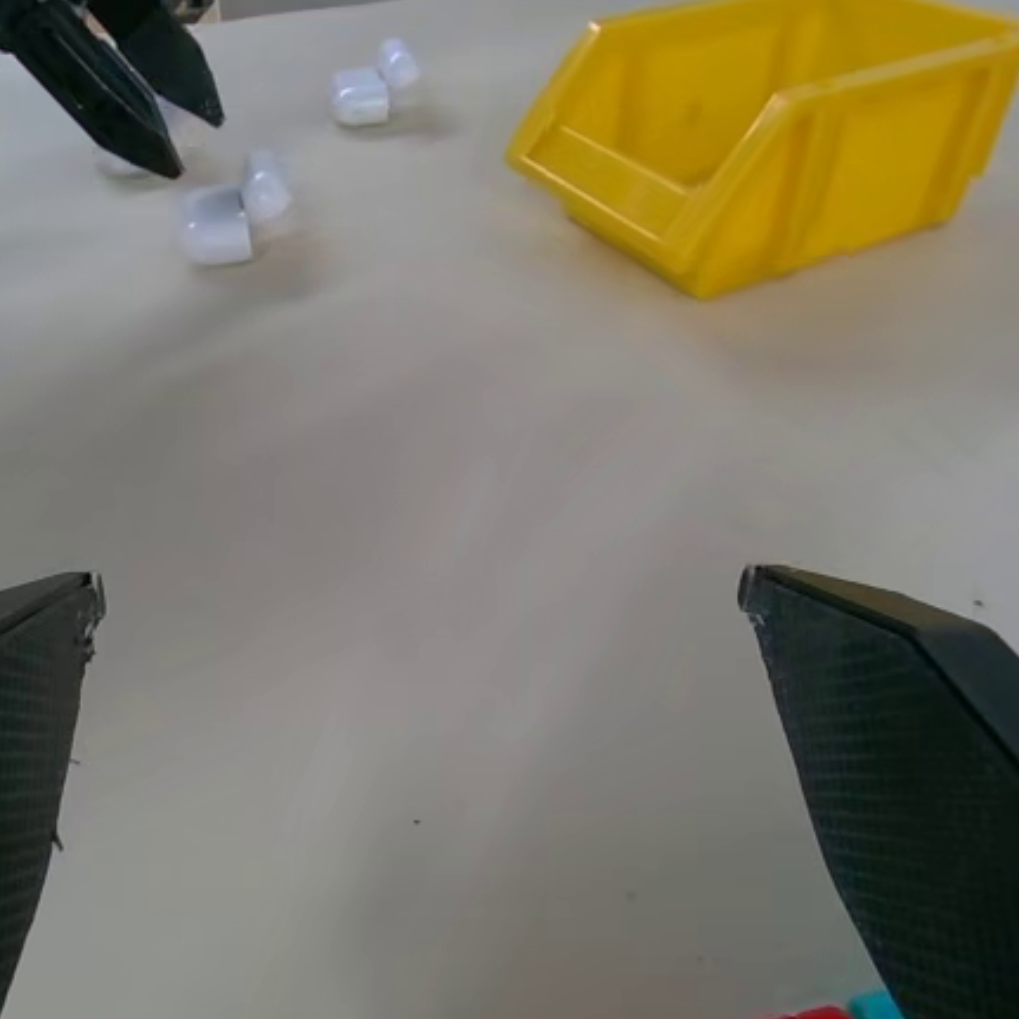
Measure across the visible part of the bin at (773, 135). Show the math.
Physical size ≈ 18.4 cm
Edges: (532, 180), (1018, 90)
Size in pixels = √((1018 − 532)² + (180 − 90)²) = 494 px
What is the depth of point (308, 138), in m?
0.503
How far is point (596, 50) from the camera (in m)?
0.387
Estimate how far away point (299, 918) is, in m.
0.187
